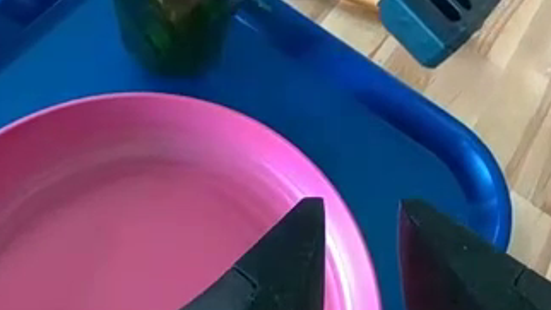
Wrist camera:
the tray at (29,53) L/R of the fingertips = left
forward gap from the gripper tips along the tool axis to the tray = 10 in
